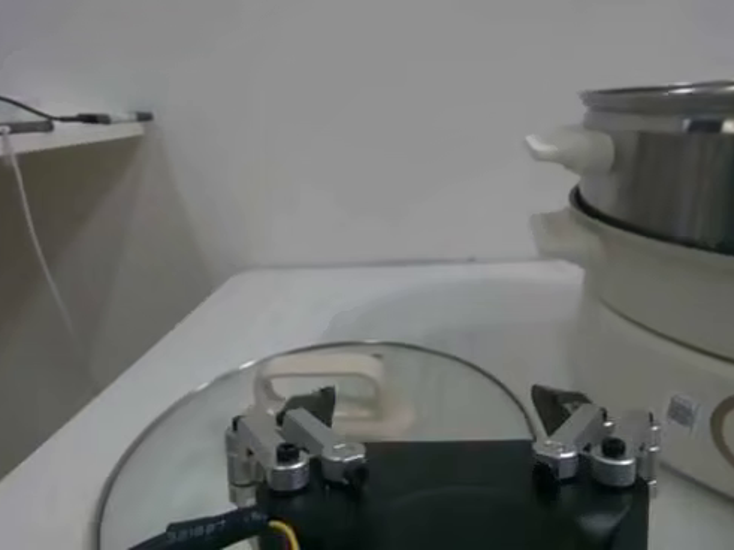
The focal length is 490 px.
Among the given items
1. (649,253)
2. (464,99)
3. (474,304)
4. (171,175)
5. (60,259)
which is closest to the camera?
(649,253)

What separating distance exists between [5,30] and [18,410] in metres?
0.610

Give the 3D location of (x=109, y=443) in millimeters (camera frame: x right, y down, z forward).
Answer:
(-191, 126, 382)

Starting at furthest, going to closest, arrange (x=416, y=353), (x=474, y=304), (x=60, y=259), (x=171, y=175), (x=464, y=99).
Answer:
1. (x=60, y=259)
2. (x=171, y=175)
3. (x=464, y=99)
4. (x=474, y=304)
5. (x=416, y=353)

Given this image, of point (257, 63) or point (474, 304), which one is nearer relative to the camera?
point (474, 304)

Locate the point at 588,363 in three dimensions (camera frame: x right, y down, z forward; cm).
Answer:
(16.1, 6.5, 34.3)

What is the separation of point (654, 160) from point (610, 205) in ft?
0.151

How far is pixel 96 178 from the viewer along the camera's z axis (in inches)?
28.13

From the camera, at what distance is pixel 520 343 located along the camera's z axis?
452mm

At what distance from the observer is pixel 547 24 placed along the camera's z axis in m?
0.546

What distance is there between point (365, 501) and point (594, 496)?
70 millimetres

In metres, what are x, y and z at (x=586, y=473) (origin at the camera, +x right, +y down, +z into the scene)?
(0.073, 0.066, 0.156)

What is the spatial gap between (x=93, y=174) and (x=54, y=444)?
444mm

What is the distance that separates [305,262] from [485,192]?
10.53 inches

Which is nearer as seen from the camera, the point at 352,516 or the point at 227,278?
the point at 352,516

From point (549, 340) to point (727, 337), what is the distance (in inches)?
8.69

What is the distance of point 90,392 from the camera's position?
0.859m

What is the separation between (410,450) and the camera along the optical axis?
0.170m

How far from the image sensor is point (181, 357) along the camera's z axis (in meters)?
0.493

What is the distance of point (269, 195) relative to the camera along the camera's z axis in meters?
0.681

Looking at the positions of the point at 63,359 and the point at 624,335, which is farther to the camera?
the point at 63,359

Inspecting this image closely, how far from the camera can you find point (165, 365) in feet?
1.589

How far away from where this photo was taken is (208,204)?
2.299 feet
